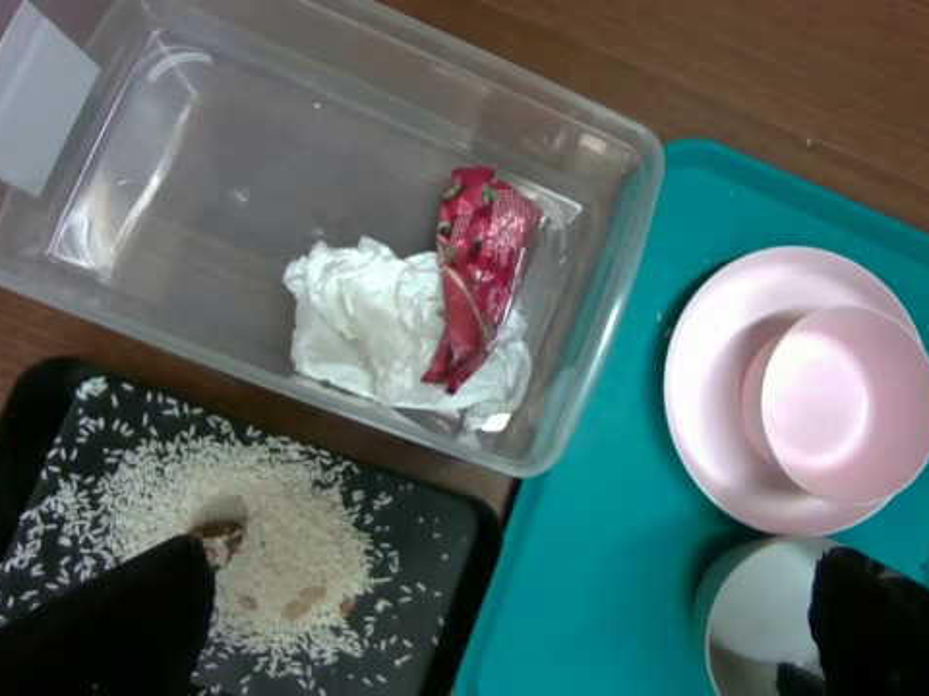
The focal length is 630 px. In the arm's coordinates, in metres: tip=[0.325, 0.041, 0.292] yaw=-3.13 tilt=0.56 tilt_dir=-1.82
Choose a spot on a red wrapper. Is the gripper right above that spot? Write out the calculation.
Red wrapper: pixel (488, 215)
Going straight down, the gripper lands at: (439, 453)
Offset right in the picture ≈ 0.026 m
Offset up in the picture ≈ 0.133 m
Picture right, in the arm's axes = (cos(yaw), sin(yaw)) = (cos(-3.13), sin(-3.13)) = (-1.000, -0.012)
Picture up, in the arm's axes = (-sin(yaw), cos(yaw)) = (0.012, -1.000)
Move = offset right · picture right + offset up · picture up = 0.026 · (-1.000, -0.012) + 0.133 · (0.012, -1.000) = (-0.024, -0.133) m
New position = tip + move = (0.325, 0.041) + (-0.024, -0.133) = (0.301, -0.092) m
Distance to move = √((-0.024)² + (-0.133)²) = 0.135 m
Lined up (within 0.02 m)? 0.135 ≥ 0.02, so no
